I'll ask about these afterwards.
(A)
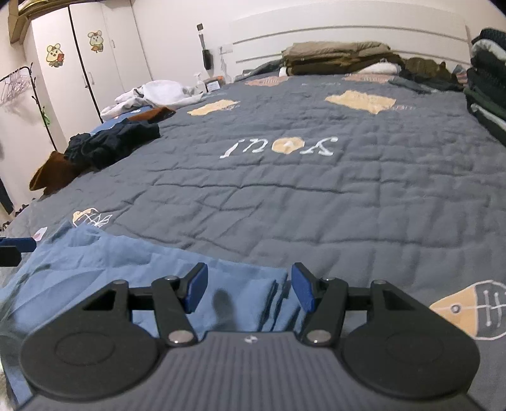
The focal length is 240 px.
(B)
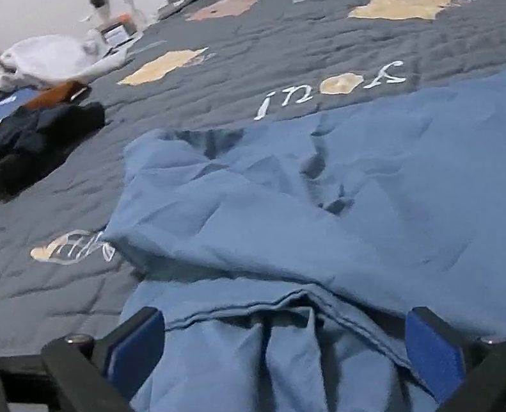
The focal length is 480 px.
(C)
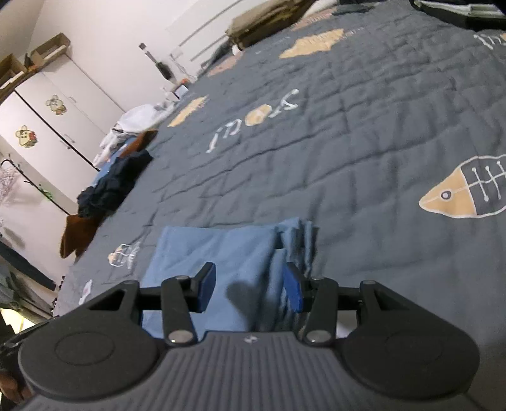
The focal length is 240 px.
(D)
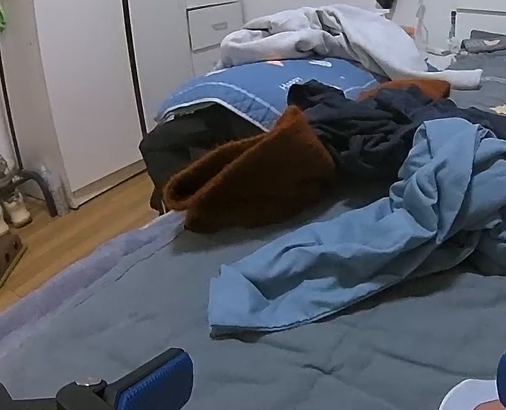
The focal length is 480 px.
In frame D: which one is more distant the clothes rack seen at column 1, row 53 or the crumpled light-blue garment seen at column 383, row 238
clothes rack

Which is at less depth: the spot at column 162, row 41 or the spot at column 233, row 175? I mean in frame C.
spot at column 233, row 175

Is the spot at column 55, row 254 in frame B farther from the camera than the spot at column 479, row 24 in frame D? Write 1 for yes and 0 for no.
0

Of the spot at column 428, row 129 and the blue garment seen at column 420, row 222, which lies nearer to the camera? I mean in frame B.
blue garment seen at column 420, row 222

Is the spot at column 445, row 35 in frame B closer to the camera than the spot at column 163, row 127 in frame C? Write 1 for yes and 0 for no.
1

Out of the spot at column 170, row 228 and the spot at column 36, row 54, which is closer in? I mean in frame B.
spot at column 170, row 228

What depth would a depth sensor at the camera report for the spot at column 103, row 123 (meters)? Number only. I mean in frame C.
1.940

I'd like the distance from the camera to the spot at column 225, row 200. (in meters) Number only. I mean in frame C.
0.310

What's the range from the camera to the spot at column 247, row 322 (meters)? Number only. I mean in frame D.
0.346

